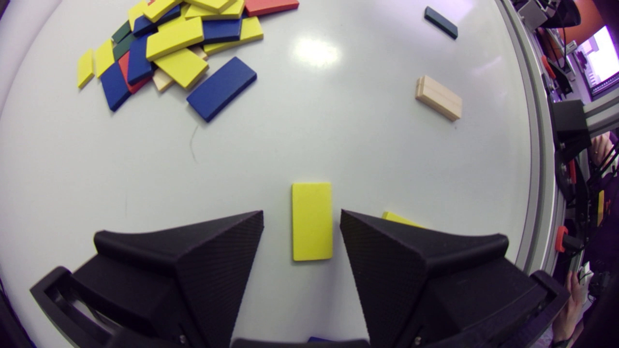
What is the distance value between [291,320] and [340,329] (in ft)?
0.108

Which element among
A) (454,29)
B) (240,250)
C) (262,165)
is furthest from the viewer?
(454,29)

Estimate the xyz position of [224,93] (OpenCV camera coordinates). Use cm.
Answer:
(-4.5, -3.9, 12.1)

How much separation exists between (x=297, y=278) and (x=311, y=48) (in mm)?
147

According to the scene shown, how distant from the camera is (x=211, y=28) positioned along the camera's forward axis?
0.122 metres

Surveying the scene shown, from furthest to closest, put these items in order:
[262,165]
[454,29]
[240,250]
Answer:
1. [454,29]
2. [262,165]
3. [240,250]

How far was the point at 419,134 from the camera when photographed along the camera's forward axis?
5.30 inches

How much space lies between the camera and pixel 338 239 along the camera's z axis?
4.61 inches

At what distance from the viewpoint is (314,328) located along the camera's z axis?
0.105 metres

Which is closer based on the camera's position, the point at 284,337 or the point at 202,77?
the point at 284,337

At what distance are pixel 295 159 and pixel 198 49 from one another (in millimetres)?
101

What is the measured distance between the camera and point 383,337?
61mm

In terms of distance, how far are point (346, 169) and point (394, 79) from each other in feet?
0.255

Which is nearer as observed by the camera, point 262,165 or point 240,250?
point 240,250

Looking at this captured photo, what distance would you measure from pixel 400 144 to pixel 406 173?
19 millimetres

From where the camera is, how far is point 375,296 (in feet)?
0.237

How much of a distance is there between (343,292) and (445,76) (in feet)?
0.600

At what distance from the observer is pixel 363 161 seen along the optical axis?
0.127 meters

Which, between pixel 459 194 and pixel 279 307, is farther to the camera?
pixel 459 194

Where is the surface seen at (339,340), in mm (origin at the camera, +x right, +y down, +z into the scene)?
(26, 118, 104)

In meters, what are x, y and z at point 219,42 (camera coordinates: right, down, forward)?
(-0.054, -0.078, 0.125)

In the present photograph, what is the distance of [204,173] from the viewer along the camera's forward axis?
0.381ft

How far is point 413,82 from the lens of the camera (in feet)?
0.467
